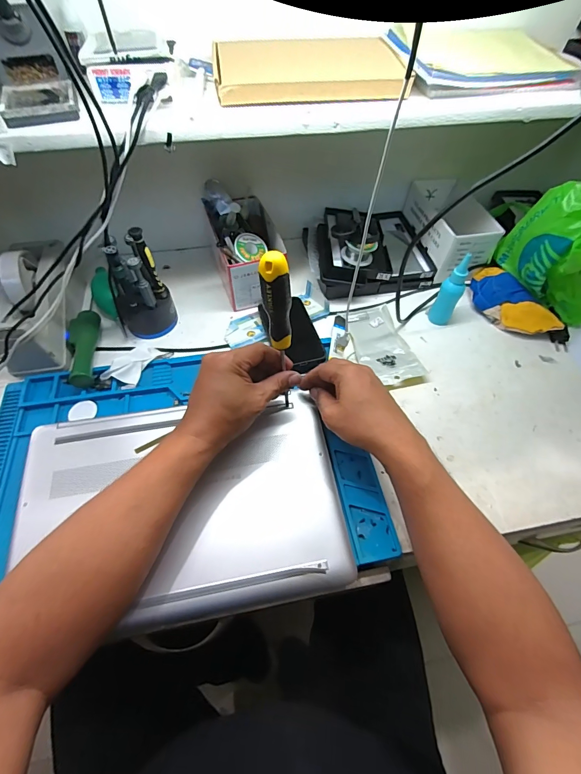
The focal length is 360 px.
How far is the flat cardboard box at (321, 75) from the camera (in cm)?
43.1
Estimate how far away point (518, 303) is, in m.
0.600
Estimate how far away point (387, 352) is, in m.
0.568
